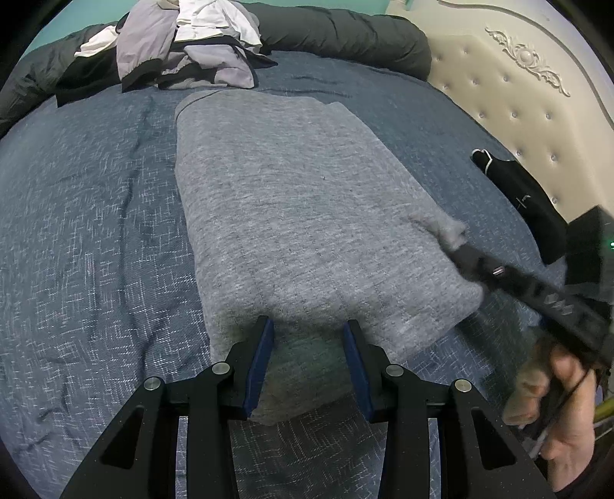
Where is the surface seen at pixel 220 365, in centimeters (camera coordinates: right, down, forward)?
(-3.1, 3.9, 7.6)

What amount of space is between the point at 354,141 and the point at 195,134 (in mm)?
154

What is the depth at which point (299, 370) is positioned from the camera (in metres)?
0.110

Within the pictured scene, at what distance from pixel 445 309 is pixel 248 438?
15.7cm

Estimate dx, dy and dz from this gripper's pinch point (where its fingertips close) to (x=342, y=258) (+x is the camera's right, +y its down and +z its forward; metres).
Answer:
(0.022, -0.034, 0.008)

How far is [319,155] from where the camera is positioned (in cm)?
19.3

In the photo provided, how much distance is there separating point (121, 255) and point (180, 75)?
36.4 cm

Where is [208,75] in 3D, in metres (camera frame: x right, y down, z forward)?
(-0.171, -0.321, 0.297)

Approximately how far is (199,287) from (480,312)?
0.289 meters

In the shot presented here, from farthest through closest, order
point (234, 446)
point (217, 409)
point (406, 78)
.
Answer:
1. point (406, 78)
2. point (234, 446)
3. point (217, 409)

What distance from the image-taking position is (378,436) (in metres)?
0.131

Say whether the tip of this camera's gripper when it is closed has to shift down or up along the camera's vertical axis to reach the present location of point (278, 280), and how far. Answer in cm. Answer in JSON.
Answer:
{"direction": "up", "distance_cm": 2.2}

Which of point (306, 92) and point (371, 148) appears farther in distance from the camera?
point (306, 92)

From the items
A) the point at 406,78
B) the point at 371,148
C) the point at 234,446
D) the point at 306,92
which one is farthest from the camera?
the point at 406,78

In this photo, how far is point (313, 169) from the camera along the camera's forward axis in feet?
0.592

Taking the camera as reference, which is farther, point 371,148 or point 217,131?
point 371,148

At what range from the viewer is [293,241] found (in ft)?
0.453

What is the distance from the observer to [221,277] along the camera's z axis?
0.405 ft

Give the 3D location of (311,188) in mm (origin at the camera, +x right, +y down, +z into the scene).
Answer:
(4, -50, 167)

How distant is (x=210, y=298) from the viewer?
121mm

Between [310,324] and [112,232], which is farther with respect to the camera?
[112,232]

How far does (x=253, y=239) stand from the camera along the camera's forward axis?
0.442ft

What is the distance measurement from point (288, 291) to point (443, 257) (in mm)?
124

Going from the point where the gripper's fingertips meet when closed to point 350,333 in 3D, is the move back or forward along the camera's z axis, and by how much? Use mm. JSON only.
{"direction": "back", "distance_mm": 28}

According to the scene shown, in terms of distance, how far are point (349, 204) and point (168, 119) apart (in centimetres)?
28.1

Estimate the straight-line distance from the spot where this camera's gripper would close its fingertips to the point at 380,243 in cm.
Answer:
7.1

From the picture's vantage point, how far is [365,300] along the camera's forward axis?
12.8cm
